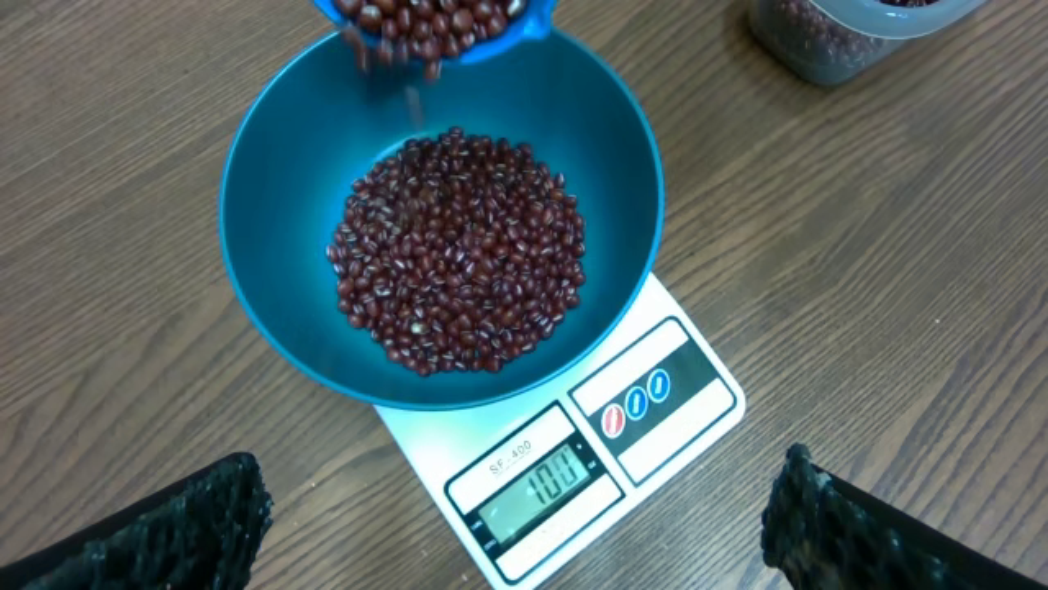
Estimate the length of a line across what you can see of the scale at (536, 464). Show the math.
Actual span ~ 15.4 cm
Edges: (439, 508), (700, 334)
Span in the image = sqrt((700 - 439)**2 + (508 - 334)**2) = 314 px
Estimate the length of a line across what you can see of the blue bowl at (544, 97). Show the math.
Actual span ~ 16.4 cm
Edges: (220, 224), (662, 218)
Span in the image = sqrt((662 - 220)**2 + (224 - 218)**2) = 442 px
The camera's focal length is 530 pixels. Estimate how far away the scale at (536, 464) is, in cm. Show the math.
Distance = focal length * actual span / span in the image = 530 * 15.4 / 314 = 26.0 cm
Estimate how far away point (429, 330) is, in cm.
23.8
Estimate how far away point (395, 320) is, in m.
0.241
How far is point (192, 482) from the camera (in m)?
0.078
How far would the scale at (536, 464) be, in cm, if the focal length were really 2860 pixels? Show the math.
Distance = focal length * actual span / span in the image = 2860 * 15.4 / 314 = 140.3 cm
